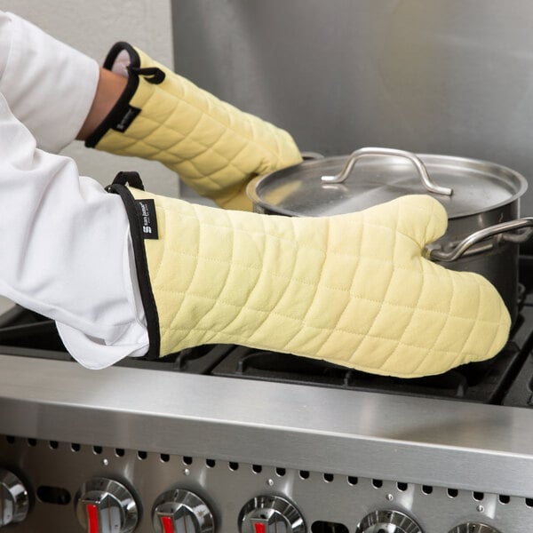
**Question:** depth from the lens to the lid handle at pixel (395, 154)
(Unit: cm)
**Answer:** 162.5

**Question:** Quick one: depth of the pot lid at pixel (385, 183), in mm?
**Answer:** 1696

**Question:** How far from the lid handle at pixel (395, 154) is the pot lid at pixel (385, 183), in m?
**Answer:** 0.077

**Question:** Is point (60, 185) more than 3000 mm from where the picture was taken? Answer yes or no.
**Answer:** no

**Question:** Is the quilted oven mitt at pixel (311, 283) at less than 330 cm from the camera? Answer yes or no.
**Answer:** yes

